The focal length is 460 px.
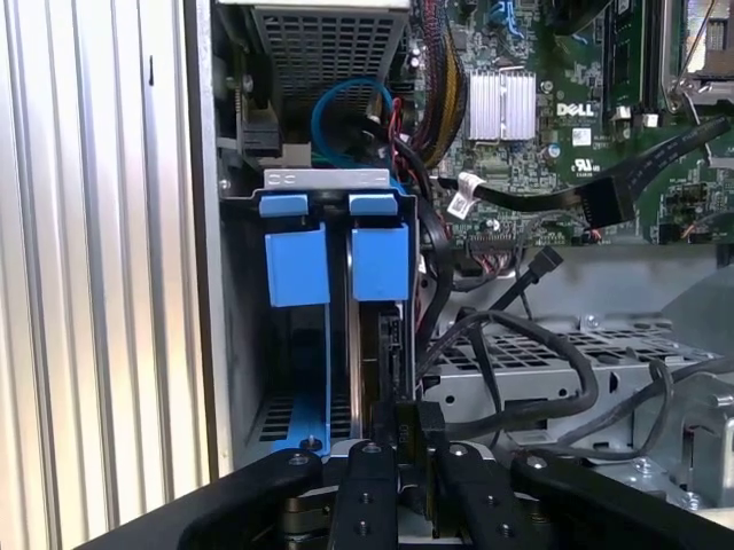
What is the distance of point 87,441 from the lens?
0.309 m

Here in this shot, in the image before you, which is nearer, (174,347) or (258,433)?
(258,433)

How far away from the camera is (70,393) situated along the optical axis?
0.305 m

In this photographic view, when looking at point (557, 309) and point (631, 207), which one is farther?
point (557, 309)

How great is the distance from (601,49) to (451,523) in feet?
1.044

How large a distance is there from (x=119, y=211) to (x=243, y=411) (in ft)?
0.598

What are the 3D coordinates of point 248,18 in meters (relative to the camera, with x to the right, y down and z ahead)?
(-0.040, -0.088, 0.151)

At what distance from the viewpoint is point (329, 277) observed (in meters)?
0.166

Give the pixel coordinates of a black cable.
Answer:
(459, 194)

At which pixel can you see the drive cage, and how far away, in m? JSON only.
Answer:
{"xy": [298, 269], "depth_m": 0.160}

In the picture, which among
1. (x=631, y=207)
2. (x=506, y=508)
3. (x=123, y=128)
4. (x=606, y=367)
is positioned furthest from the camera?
(x=123, y=128)

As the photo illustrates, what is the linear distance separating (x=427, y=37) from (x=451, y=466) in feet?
0.640

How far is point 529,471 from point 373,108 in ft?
0.620

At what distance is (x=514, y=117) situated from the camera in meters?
0.291

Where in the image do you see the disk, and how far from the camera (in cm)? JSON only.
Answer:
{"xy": [379, 261], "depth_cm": 16.3}

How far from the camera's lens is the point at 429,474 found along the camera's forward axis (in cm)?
12.3

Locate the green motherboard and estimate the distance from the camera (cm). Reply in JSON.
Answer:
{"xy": [575, 148], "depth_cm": 30.5}

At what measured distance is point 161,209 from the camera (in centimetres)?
30.3

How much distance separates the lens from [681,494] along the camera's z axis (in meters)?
0.195

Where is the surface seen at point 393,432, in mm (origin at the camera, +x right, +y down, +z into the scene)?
(8, 46, 136)

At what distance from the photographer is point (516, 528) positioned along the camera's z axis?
0.082m

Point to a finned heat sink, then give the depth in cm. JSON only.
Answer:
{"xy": [501, 102], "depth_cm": 28.9}
